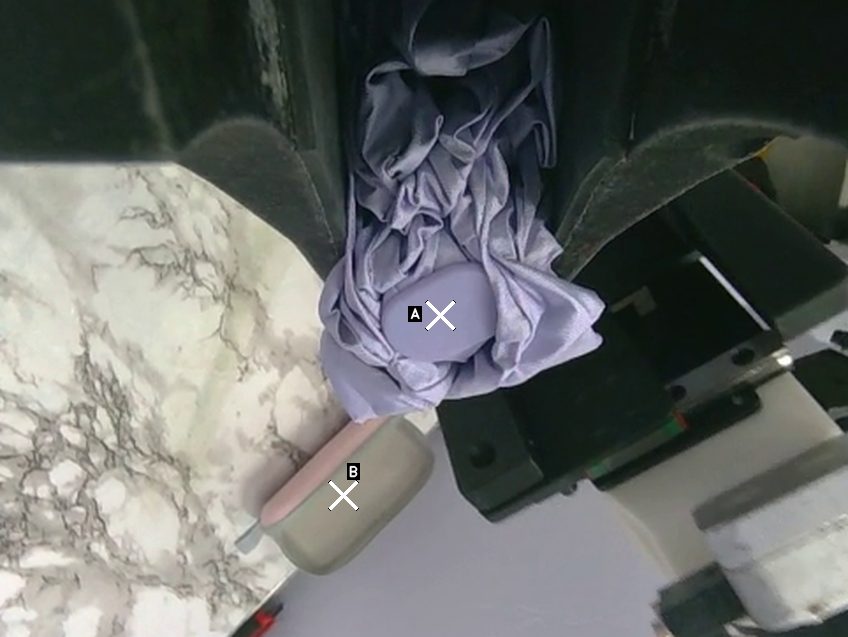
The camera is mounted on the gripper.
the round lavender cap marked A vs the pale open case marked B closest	round lavender cap
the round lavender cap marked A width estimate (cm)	1.9
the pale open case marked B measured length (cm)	18.1
